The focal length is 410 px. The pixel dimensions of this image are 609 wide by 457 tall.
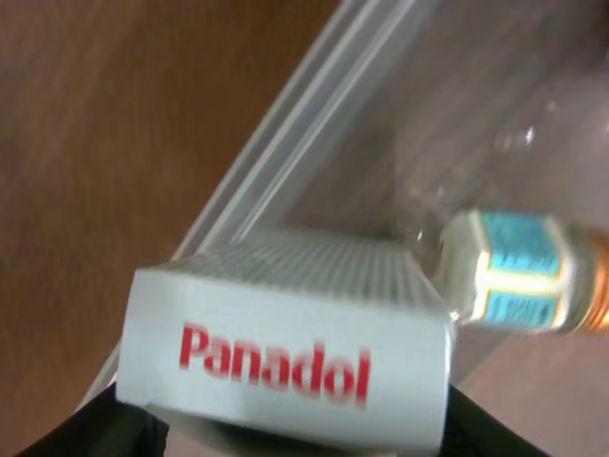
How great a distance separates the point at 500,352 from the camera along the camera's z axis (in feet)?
0.626

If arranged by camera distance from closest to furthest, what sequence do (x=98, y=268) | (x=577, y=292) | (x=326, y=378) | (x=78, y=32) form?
(x=326, y=378) < (x=577, y=292) < (x=78, y=32) < (x=98, y=268)

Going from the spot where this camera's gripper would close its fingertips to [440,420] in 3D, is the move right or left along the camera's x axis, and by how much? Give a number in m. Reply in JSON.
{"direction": "right", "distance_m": 0.026}

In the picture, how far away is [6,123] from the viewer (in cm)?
20.0

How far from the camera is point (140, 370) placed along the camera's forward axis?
6.4cm

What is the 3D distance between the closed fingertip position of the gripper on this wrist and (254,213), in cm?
10.7

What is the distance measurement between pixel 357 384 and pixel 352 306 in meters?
0.011

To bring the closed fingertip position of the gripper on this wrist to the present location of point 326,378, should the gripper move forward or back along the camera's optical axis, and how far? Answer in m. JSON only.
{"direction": "back", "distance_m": 0.034}

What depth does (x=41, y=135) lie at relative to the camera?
19.9 centimetres

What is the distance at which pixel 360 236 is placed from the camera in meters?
0.188

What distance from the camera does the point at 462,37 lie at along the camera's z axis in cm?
16.8

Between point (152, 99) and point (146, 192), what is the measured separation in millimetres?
44

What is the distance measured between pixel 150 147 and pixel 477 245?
0.487 ft

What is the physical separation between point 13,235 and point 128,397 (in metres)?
0.194

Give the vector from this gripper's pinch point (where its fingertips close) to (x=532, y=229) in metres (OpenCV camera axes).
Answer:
(0.084, -0.034, 0.051)

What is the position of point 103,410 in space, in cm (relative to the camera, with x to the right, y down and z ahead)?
(-3.3, 3.0, 6.5)

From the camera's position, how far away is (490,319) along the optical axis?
14.7 cm

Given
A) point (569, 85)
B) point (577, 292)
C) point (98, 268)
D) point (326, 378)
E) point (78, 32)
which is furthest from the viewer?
point (98, 268)

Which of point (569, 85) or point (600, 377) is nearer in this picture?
point (569, 85)

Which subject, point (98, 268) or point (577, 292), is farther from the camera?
point (98, 268)

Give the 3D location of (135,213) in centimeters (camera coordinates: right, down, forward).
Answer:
(-8.4, -0.7, 20.1)

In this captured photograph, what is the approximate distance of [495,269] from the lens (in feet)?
0.460

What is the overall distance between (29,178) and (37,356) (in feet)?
0.331

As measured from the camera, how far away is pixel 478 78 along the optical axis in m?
0.170

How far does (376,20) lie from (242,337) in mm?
154

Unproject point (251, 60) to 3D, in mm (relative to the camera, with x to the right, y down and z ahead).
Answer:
(-23, -74, 180)

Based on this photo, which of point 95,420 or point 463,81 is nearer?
point 95,420
